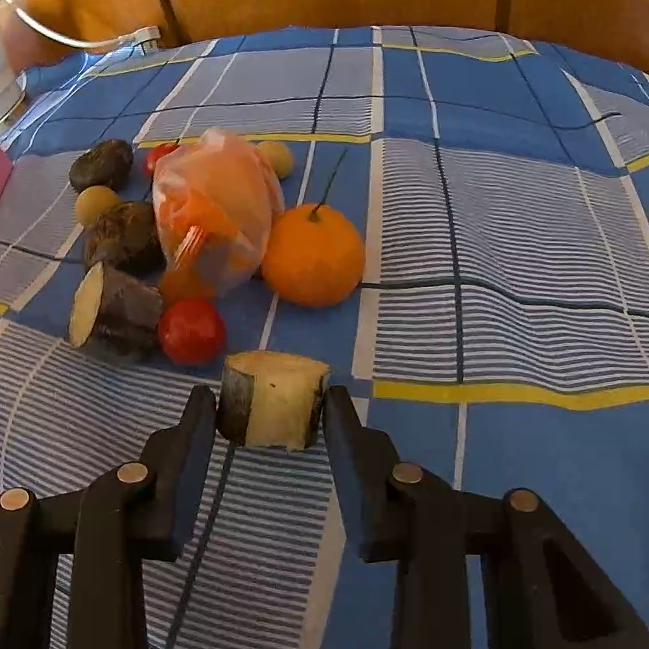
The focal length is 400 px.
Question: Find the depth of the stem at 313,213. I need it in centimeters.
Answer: Roughly 14.9 centimeters from the viewpoint.

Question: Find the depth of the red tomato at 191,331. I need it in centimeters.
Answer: Roughly 14.5 centimeters from the viewpoint.

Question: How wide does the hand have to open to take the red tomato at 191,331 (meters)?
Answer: It measures about 0.026 meters.

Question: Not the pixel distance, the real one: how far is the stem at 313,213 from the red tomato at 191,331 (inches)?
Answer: The distance is about 2.5 inches.

